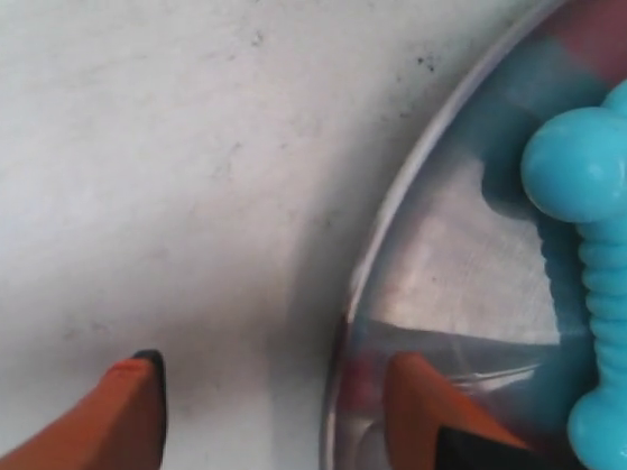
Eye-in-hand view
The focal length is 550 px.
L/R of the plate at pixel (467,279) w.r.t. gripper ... right
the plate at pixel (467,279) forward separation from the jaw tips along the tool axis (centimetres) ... 5.0
